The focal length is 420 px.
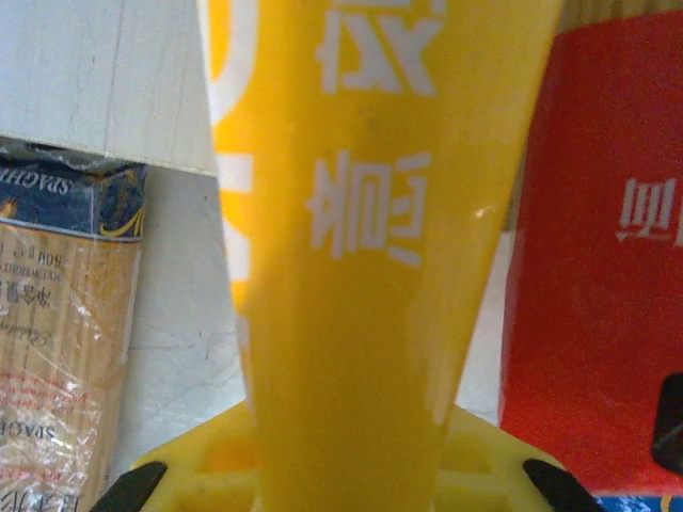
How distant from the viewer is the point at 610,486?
86 mm

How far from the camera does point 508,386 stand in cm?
9.9

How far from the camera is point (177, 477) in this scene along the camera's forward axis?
0.059m

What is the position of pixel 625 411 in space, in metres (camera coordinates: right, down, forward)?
(0.057, 0.031, 0.082)

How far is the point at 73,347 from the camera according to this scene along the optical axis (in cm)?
16.1

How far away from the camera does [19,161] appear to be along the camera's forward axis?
6.02 inches

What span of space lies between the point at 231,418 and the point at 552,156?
0.275 feet

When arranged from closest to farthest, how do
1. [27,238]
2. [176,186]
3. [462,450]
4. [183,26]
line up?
[462,450], [183,26], [27,238], [176,186]

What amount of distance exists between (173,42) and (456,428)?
11.2 centimetres

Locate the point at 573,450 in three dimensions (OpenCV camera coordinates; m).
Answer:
(0.050, 0.041, 0.088)

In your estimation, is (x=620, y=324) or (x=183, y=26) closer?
(x=620, y=324)

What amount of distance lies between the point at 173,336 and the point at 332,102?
166 millimetres

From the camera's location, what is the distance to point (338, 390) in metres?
0.050

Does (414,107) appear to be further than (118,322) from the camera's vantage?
No

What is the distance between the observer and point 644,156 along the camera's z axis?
0.258 ft

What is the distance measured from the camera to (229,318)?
18.3 centimetres

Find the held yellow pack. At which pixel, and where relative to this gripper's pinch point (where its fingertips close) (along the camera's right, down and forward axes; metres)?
(363, 213), offset (0.001, -0.040, -0.047)

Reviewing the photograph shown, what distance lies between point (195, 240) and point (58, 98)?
0.078 meters
